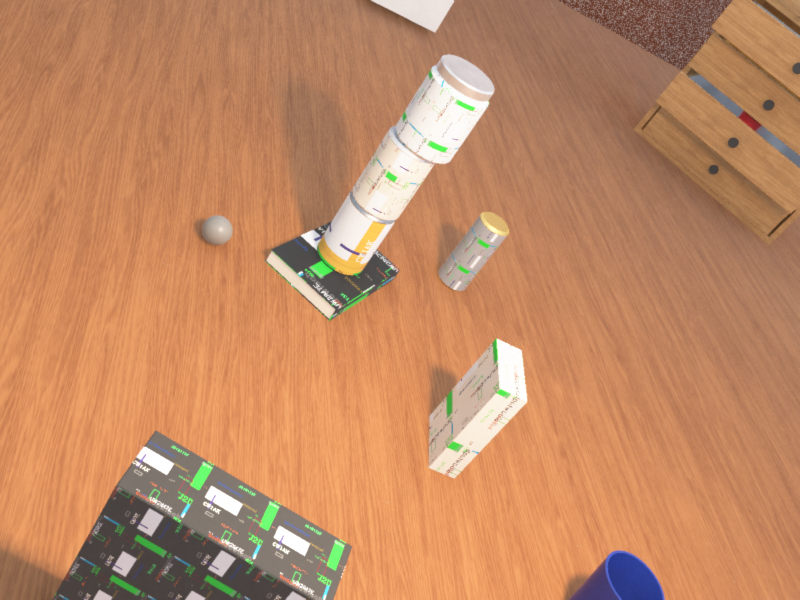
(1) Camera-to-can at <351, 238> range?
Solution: 115.3 centimetres
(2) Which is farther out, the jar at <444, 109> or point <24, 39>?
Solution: point <24, 39>
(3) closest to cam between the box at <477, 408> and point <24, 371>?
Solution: point <24, 371>
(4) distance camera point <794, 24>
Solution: 246.7 centimetres
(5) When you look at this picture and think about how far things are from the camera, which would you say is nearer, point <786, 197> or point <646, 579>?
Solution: point <646, 579>
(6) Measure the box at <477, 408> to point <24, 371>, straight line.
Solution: 49.1 centimetres
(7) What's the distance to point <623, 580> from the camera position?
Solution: 97.7 centimetres
